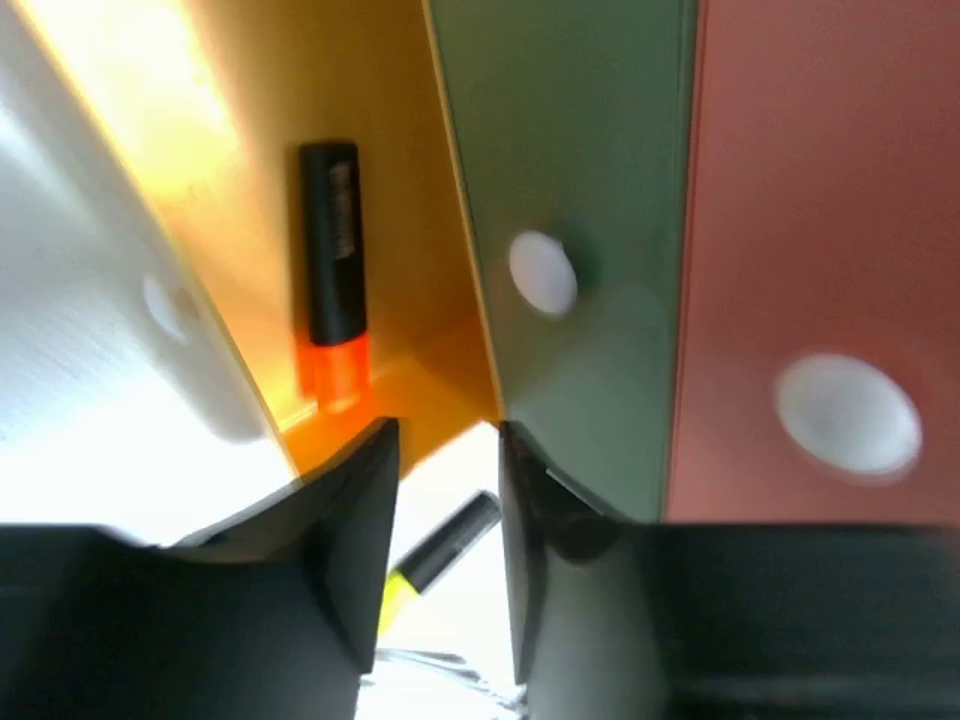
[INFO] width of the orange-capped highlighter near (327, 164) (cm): 2.1
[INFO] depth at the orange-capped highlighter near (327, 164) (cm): 20.6
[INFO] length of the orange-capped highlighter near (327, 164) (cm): 10.4
